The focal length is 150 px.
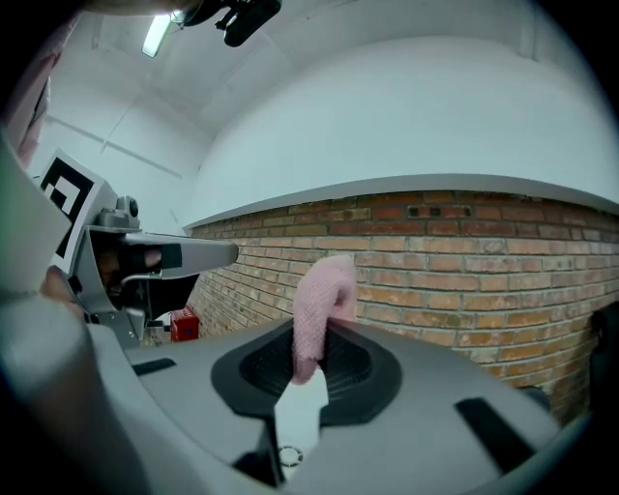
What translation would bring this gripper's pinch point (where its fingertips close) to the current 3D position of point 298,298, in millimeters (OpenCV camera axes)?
(-2, -15, -7)

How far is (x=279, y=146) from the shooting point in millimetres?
697

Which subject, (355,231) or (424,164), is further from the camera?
(355,231)

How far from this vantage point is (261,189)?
2.200 ft

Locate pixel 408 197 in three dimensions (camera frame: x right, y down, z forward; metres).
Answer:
(0.352, -0.170, 0.452)

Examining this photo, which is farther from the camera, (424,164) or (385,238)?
(385,238)

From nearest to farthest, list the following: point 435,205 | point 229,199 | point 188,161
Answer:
point 435,205 → point 229,199 → point 188,161

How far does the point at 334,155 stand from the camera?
0.488 meters

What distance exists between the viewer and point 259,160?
2.503ft

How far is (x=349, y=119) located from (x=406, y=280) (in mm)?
665

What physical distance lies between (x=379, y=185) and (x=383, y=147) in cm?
13.1

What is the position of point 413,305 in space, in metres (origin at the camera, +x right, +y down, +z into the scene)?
(0.321, 0.190, 0.379)

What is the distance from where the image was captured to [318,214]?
640 mm

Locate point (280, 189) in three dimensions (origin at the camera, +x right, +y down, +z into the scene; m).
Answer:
(-0.125, -0.235, 0.593)

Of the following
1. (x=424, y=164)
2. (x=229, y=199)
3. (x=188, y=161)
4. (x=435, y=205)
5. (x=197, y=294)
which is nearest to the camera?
(x=424, y=164)

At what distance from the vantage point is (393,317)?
402 millimetres

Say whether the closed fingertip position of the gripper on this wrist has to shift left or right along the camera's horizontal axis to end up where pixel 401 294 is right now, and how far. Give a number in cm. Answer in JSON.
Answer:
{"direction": "right", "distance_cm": 29.8}

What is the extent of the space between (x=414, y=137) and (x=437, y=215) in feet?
0.868

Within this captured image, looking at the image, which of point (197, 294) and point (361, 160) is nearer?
point (361, 160)

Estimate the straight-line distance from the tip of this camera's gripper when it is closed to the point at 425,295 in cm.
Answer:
45.7

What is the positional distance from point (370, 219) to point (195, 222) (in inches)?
61.63

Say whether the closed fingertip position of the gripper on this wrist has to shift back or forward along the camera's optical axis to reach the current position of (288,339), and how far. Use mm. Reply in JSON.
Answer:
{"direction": "back", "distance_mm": 23}

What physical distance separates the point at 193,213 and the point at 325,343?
5.960 feet

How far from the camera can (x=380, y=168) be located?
1.271 feet

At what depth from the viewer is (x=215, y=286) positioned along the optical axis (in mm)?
997

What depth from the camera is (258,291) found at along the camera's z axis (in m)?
0.732

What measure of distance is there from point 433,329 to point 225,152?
1.965 metres
